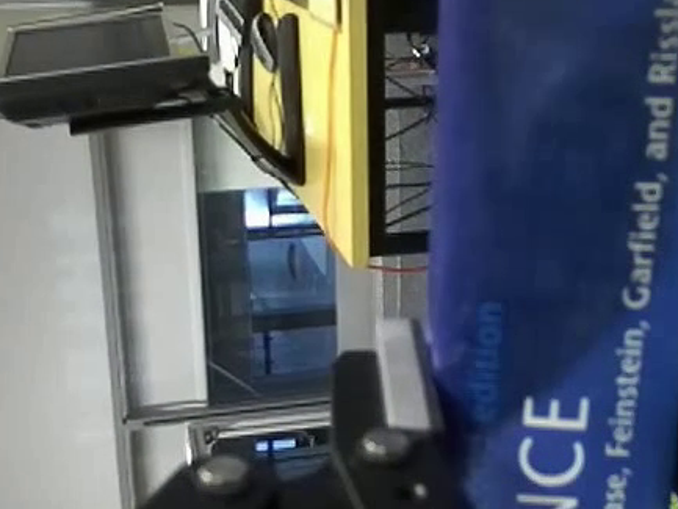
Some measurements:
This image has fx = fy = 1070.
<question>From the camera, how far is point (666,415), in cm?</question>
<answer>14.2 centimeters</answer>
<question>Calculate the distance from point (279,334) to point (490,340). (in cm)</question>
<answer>427.8 centimeters</answer>
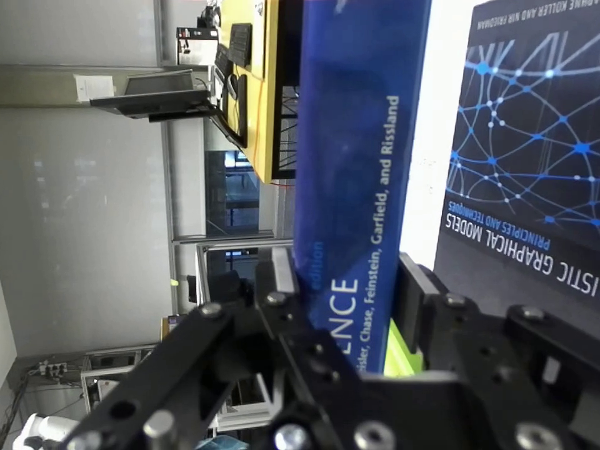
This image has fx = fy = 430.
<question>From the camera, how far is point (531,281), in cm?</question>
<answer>28.3 centimeters</answer>
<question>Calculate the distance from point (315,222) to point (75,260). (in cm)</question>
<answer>442.6 centimeters</answer>
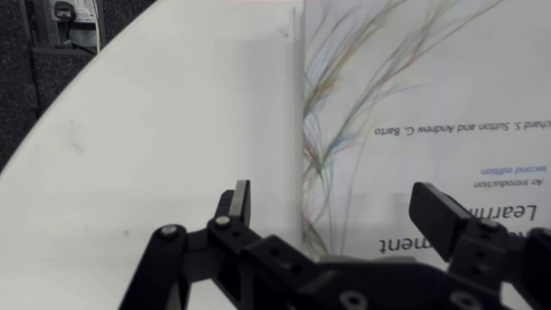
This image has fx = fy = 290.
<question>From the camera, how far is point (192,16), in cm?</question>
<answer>18.3 centimeters</answer>
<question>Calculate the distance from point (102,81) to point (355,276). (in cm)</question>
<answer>19.1 centimeters</answer>
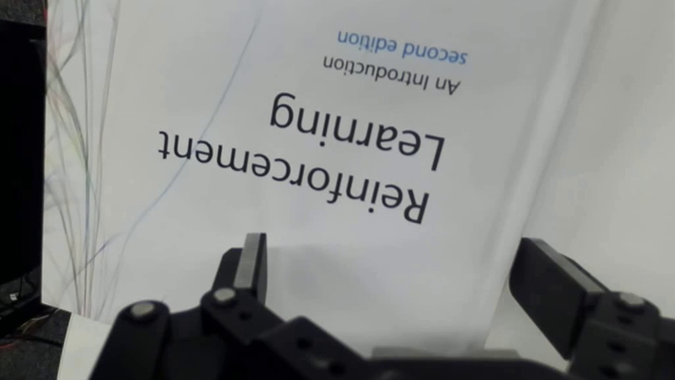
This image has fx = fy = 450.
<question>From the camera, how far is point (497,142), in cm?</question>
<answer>15.4 centimeters</answer>
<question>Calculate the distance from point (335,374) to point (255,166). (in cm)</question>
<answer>10.2 centimeters</answer>
